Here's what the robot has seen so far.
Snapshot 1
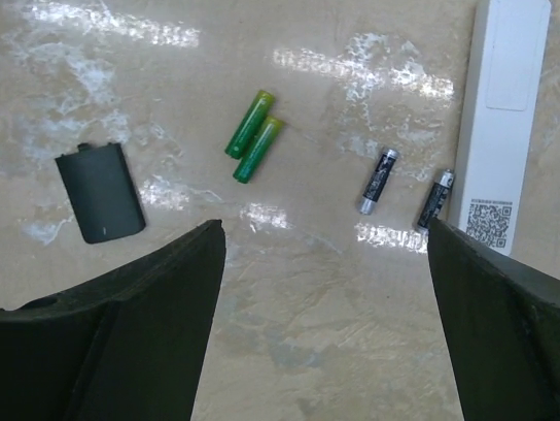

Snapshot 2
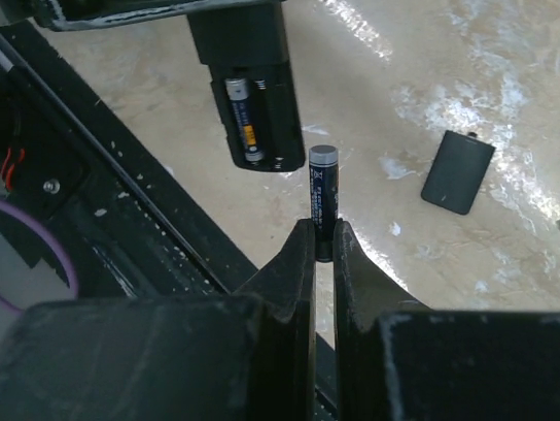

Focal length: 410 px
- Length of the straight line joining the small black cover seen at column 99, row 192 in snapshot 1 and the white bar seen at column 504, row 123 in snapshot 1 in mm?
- 239 millimeters.
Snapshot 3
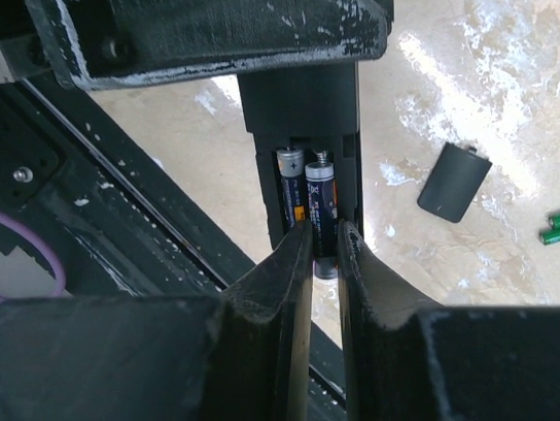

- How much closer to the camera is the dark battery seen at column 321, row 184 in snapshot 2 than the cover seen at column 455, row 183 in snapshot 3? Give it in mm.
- 181 millimeters.
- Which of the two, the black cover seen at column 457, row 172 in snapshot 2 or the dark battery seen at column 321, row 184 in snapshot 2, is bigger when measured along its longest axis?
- The black cover.
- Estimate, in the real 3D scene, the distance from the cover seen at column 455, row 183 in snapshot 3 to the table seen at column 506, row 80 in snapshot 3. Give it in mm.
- 84 millimeters.
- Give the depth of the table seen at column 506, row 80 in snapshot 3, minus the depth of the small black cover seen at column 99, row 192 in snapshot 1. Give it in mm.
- 58 millimeters.
